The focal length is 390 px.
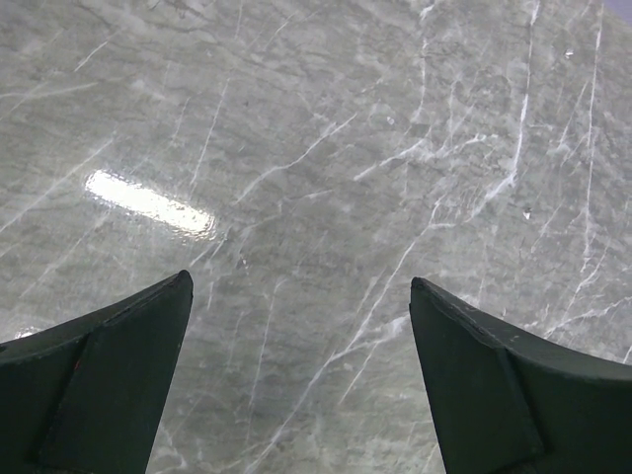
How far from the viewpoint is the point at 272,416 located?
29.2cm

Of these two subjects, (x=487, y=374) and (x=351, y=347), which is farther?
(x=351, y=347)

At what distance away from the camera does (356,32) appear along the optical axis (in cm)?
33.7

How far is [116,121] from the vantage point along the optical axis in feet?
0.877

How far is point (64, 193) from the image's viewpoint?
0.254 meters

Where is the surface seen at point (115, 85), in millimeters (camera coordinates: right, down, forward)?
(-140, -108, 268)

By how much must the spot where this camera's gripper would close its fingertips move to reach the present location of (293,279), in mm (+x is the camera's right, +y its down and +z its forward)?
(-10, 14, 155)

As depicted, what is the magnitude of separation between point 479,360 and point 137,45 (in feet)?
0.984

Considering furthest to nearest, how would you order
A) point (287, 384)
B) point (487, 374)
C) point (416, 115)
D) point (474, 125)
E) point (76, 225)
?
1. point (474, 125)
2. point (416, 115)
3. point (287, 384)
4. point (76, 225)
5. point (487, 374)

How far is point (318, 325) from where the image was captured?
0.309 meters

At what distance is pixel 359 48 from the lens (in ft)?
1.106

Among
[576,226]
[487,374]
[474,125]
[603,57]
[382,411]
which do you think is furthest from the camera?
[603,57]

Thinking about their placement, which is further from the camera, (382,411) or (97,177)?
(382,411)

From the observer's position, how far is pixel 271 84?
0.307 meters

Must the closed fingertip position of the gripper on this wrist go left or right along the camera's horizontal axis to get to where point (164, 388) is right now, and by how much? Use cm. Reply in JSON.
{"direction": "left", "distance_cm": 4.3}

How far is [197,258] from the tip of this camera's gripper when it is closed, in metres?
0.153

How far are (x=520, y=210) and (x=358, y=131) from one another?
192 mm

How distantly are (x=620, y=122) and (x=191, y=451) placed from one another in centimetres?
56.4

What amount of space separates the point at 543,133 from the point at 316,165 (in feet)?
0.867

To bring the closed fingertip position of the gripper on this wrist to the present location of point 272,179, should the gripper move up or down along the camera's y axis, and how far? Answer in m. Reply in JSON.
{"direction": "up", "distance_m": 0.065}

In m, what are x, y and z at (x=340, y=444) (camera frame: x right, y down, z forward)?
(0.021, 0.165, 0.309)

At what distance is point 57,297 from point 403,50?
0.343 metres

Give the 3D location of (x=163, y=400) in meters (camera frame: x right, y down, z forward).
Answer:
(-0.049, 0.052, 0.125)

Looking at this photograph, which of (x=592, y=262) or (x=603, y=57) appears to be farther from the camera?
(x=603, y=57)

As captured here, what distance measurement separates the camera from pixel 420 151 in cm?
35.2

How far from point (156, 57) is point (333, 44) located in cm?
14.4

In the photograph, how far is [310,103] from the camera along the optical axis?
0.318 metres
